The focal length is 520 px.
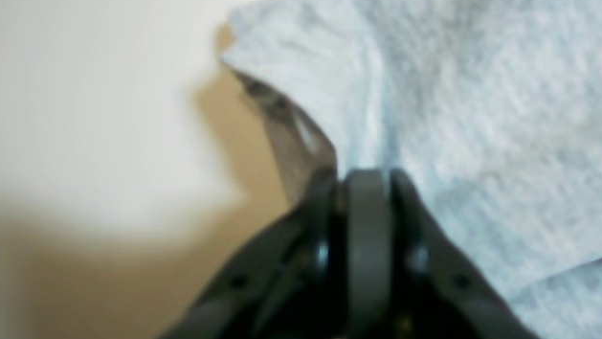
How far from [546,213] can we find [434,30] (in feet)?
0.19

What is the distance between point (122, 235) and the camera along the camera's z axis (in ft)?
0.65

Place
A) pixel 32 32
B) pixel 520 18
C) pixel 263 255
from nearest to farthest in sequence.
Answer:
pixel 263 255, pixel 520 18, pixel 32 32

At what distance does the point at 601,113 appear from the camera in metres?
0.13

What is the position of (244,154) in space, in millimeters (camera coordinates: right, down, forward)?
(-18, -4, 173)

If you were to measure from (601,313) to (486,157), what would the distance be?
0.174 ft

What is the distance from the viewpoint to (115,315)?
8.16 inches

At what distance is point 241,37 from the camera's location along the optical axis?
16.3 cm

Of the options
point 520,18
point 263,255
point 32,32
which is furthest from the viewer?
point 32,32

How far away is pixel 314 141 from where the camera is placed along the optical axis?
152mm

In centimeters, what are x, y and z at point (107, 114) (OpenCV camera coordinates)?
(-6.6, -1.8, 19.2)

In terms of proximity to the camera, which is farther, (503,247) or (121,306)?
(121,306)

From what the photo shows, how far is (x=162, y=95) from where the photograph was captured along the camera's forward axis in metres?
0.18

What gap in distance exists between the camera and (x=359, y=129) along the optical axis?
13.9cm

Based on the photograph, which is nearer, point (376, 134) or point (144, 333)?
point (376, 134)

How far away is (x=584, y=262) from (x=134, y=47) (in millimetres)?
152

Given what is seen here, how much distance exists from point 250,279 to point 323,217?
0.02 metres

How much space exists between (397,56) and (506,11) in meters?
0.03

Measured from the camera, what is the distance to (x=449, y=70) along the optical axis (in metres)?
0.14

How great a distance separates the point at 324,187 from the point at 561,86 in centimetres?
7.1

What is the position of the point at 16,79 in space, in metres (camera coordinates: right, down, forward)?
(-0.101, -0.031, 0.204)

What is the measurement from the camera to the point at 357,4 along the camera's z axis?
0.494ft

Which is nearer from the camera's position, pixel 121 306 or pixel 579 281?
pixel 579 281
